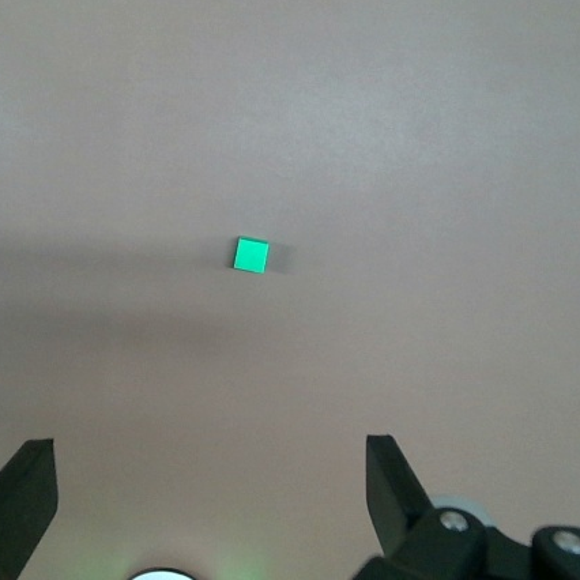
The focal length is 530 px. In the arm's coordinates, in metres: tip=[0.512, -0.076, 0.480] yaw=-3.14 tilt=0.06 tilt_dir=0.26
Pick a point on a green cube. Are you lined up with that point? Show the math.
Green cube: pixel (251, 256)
Going straight down, the gripper lands at: (256, 256)
Gap right in the picture ≈ -0.005 m
Gap up in the picture ≈ -0.001 m
Picture right, in the arm's axes = (cos(yaw), sin(yaw)) = (cos(-3.14), sin(-3.14)) = (-1.000, -0.002)
Picture up, in the arm's axes = (-sin(yaw), cos(yaw)) = (0.002, -1.000)
Move = gap right · picture right + gap up · picture up = -0.005 · (-1.000, -0.002) + (-0.001) · (0.002, -1.000) = (0.005, 0.001) m
Target = tip + move = (0.512, -0.076) + (0.005, 0.001) = (0.517, -0.075) m
Distance to move = √(0.005² + 0.001²) = 0.005 m
Lined up (within 0.02 m)? 0.005 < 0.02, so yes
